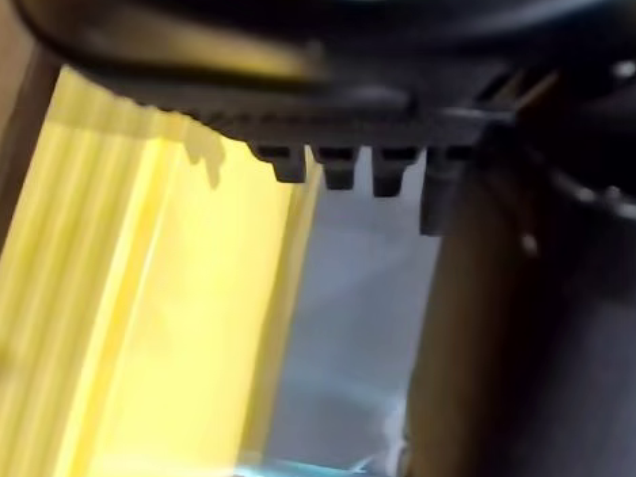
Query: Give the depth of the point at column 614, row 293 relative to the camera. Tell me briefly.
Result: Depth: 1.6in.
Query: How far back from the lens is the point at column 631, row 23? Tell me briefly.
Result: Estimated at 1.6in.
Query: More than 6in between the camera and the point at column 274, row 121? True or false?
Result: false
Query: Could you estimate how far the point at column 202, row 389 is from the camera? Tell me briefly.
Result: About 11.1in from the camera.
